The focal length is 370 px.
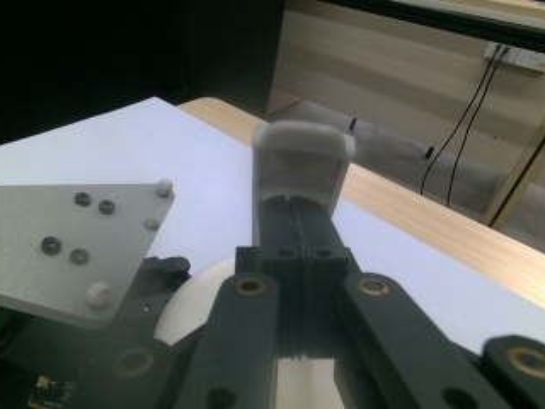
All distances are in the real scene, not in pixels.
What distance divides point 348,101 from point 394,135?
1.792ft

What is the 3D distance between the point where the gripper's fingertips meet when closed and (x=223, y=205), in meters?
0.246

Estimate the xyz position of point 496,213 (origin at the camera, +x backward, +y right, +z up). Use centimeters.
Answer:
(-140.7, 82.8, -3.5)

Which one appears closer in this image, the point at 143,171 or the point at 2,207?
the point at 2,207

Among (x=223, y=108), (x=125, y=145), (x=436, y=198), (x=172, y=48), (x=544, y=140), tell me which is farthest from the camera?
(x=436, y=198)

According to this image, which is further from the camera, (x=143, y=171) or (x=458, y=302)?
(x=143, y=171)

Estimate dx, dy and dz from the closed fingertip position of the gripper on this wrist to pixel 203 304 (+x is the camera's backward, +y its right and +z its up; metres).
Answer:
(-0.001, -0.025, -0.025)

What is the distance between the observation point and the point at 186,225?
327 millimetres

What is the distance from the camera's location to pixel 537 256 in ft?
1.236

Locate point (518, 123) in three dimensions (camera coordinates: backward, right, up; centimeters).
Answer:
(-122.6, 79.2, 26.1)

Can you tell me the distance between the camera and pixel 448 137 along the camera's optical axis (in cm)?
135.6

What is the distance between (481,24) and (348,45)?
2.001 feet

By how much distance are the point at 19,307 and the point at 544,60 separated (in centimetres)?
138.9

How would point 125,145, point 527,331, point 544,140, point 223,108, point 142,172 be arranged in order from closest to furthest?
point 527,331 < point 142,172 < point 125,145 < point 223,108 < point 544,140

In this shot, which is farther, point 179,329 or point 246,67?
point 246,67

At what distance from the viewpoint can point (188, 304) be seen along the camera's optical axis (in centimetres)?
11.4

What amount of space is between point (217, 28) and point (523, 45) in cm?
73.7

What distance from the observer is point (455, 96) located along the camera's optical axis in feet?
4.190

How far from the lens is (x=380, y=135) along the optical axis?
6.333 feet

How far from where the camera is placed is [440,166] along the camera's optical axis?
1760 millimetres

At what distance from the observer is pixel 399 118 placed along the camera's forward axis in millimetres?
1424

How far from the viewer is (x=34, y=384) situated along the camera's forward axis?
10.8 centimetres

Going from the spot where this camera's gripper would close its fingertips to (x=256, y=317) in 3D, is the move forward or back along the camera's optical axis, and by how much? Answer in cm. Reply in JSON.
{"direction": "back", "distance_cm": 5.1}

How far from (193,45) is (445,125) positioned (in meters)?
0.912

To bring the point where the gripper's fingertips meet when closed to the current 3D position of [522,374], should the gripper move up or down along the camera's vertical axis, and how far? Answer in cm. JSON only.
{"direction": "down", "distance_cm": 1.7}

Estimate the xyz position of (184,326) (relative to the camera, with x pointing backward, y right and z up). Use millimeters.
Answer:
(-101, -24, -34)

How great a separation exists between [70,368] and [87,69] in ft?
2.704
